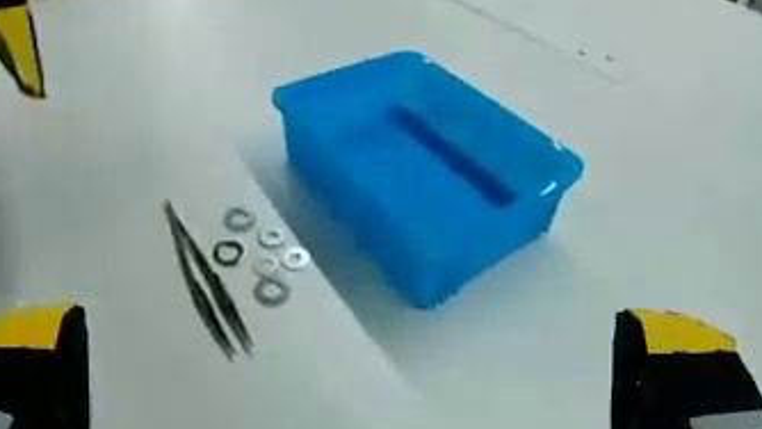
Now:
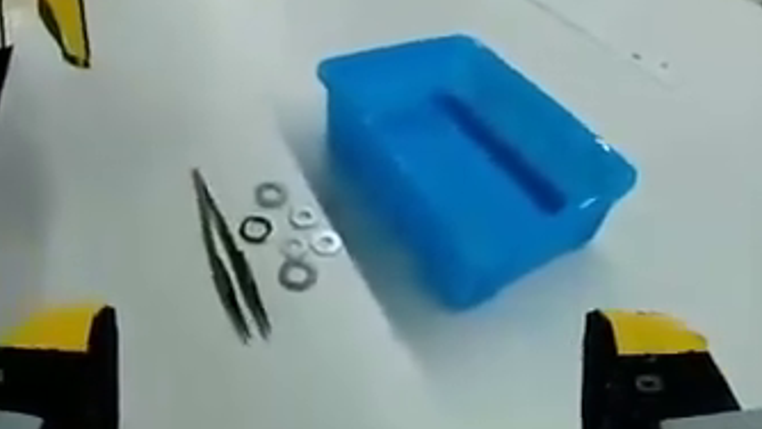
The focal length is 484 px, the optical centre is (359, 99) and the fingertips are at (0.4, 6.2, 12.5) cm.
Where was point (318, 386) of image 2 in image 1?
[300, 393]
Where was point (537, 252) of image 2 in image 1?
[495, 248]
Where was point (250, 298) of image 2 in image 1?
[229, 317]
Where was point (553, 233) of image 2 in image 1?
[509, 230]
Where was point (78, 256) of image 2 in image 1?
[56, 287]
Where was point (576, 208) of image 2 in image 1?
[528, 204]
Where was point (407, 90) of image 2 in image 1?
[360, 109]
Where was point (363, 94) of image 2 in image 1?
[318, 117]
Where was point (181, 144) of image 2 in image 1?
[149, 179]
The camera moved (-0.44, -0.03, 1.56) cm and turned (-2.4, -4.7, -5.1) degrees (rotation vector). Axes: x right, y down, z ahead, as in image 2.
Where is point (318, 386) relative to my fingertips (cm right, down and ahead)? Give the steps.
Same point in image 1: (300, 393)
Lens distortion: too large to triangulate
Estimated depth ≈ 18.2 cm
Right of the camera ≈ -1.8 cm
Down from the camera ≈ 12.4 cm
Offset = (right, down, depth) − fingertips = (-1.8, 12.4, 18.2) − (0.4, 6.2, 12.5) = (-2.2, 6.2, 5.7) cm
If I closed now, would that point be between the fingertips? no
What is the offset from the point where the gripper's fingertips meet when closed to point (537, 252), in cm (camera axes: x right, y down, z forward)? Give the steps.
Same point in image 1: (495, 248)
Lens distortion: too large to triangulate
Estimated depth ≈ 20.9 cm
Right of the camera ≈ 8.4 cm
Down from the camera ≈ 7.2 cm
Offset = (right, down, depth) − fingertips = (8.4, 7.2, 20.9) − (0.4, 6.2, 12.5) = (8.0, 1.0, 8.4) cm
If I closed now, would that point be between the fingertips? no
